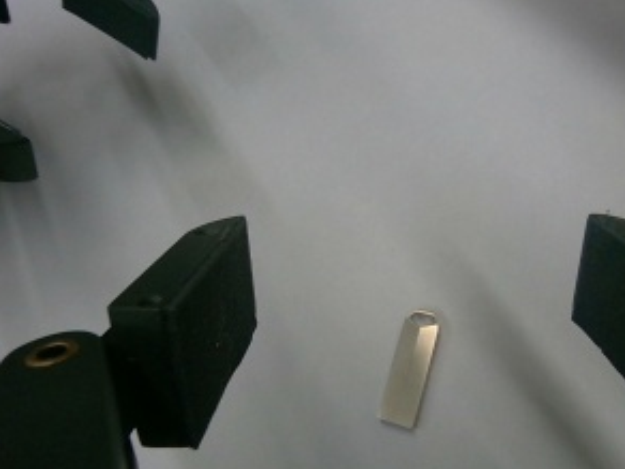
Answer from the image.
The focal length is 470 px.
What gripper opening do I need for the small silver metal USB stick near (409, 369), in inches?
0.5 inches
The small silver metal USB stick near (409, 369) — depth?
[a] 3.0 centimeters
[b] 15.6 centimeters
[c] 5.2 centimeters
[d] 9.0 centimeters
b
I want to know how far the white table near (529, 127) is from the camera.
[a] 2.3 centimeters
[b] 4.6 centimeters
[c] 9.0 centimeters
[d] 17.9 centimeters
d
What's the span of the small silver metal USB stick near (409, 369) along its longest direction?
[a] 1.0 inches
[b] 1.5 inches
b
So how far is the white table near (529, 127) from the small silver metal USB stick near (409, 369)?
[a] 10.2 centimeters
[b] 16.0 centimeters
a
